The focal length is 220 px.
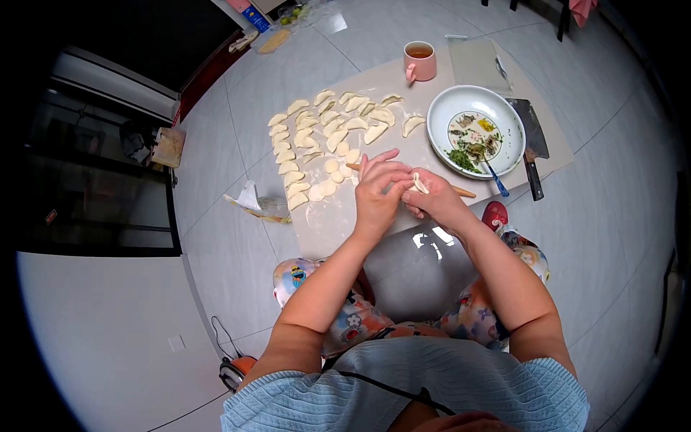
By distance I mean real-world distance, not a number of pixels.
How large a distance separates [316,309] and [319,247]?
0.251 meters

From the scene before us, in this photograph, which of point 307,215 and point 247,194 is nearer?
point 307,215

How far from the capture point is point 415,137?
1.664 feet

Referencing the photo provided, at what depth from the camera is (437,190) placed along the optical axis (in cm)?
31.2

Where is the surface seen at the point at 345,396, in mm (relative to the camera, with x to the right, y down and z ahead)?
(-10, 204, 202)

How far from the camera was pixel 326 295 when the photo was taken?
336 millimetres

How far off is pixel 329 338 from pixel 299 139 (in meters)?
0.521

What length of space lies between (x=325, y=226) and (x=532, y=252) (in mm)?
481

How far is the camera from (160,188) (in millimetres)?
1330

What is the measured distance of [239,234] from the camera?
1.080 m

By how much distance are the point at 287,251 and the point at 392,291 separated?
20.12 inches

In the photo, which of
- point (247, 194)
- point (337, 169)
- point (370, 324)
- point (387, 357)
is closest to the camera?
point (387, 357)

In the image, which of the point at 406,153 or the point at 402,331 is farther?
the point at 406,153

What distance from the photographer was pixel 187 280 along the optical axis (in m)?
1.174

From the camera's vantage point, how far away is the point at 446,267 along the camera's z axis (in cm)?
80.2

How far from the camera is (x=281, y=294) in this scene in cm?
40.4

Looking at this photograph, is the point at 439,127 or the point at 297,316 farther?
the point at 439,127

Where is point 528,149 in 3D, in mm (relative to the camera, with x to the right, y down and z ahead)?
(442, -185, 413)

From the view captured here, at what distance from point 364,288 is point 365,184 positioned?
0.536 metres

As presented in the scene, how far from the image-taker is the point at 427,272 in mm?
827

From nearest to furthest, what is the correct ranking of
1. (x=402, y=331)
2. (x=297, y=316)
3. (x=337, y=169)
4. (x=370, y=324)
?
(x=297, y=316)
(x=402, y=331)
(x=370, y=324)
(x=337, y=169)

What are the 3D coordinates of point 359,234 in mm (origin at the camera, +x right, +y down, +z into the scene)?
(8, 19, 336)

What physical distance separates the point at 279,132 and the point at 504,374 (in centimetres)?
76.3
